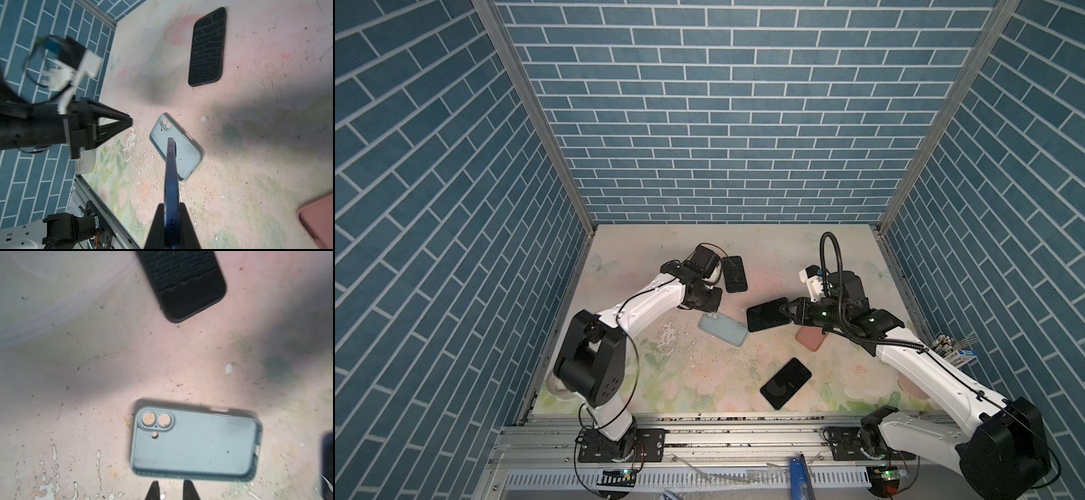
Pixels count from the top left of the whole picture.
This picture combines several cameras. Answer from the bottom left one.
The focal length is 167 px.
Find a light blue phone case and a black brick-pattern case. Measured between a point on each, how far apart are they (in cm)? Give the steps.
Light blue phone case: pixel (194, 445), depth ≈ 19.7 cm
Black brick-pattern case: pixel (178, 272), depth ≈ 17.3 cm
Gap across the image ≈ 17.6 cm
Depth gap = 19.7 − 17.3 = 2.4 cm
Straight-line distance = √(gap across the image² + depth gap²) = √(17.6² + 2.4²) = 17.8 cm
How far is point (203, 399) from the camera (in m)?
0.195
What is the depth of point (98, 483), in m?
0.187
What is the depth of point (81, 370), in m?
0.176
